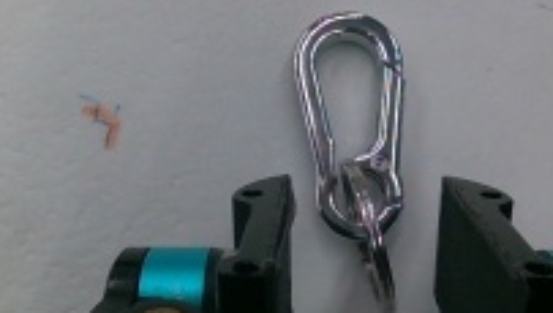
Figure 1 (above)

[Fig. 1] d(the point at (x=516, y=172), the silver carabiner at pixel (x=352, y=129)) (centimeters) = 3.7
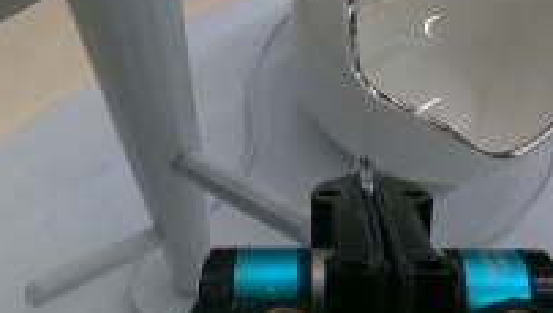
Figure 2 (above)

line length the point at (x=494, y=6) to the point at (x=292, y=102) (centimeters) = 10.9
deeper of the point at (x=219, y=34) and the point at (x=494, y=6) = point at (x=219, y=34)
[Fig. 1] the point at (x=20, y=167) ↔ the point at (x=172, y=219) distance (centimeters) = 3.4
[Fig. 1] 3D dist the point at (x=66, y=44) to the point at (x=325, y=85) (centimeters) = 5.7
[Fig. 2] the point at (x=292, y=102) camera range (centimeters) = 31.0
